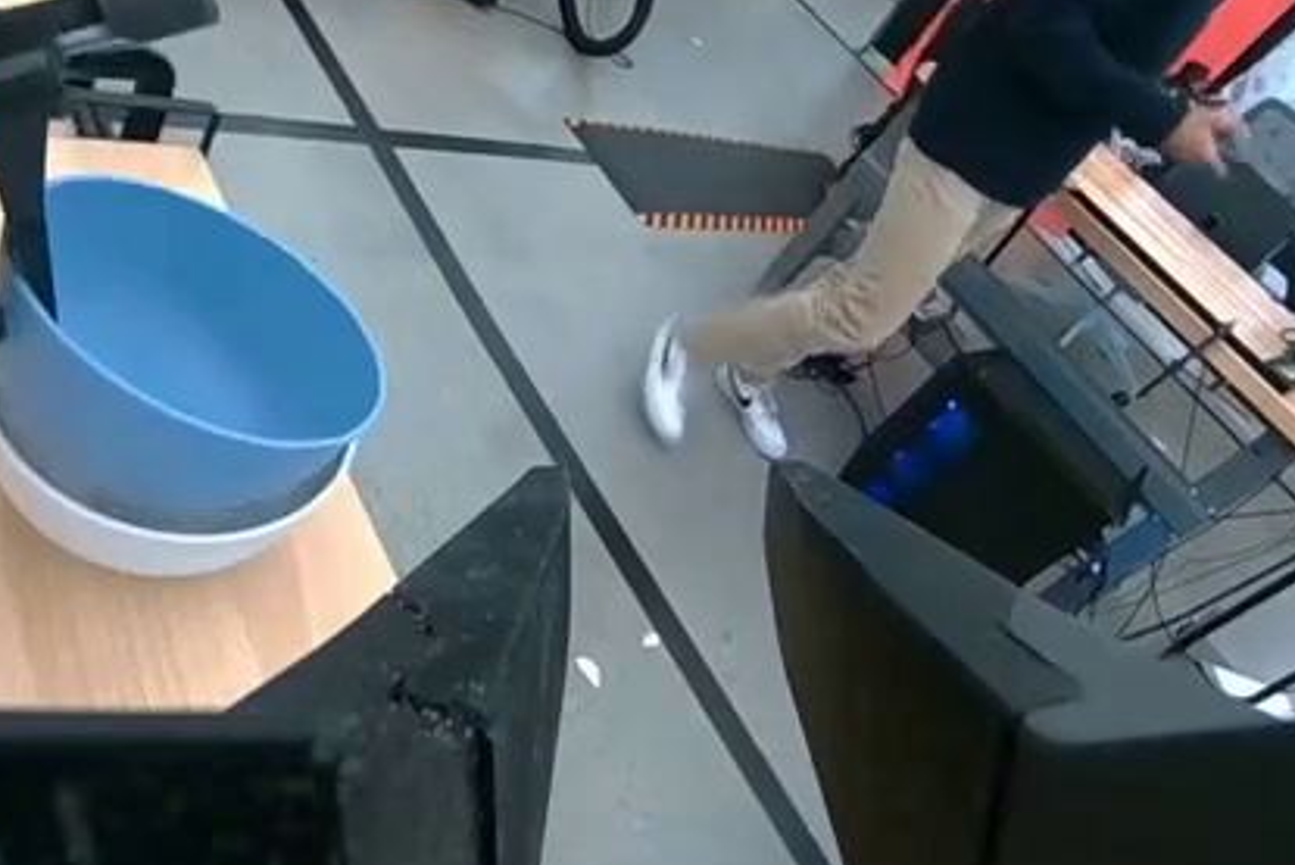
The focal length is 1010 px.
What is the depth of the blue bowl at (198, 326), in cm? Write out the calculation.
True span ≈ 13.1 cm
Edges: (84, 505), (255, 233)
Span in the image = √((255 - 84)² + (505 - 233)²) = 321 px
Distance from the camera = focal length × true span / span in the image = 1010 × 13.1 / 321 = 41.2 cm
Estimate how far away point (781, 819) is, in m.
1.758
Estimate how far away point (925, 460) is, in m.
2.370
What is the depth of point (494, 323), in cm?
232.5
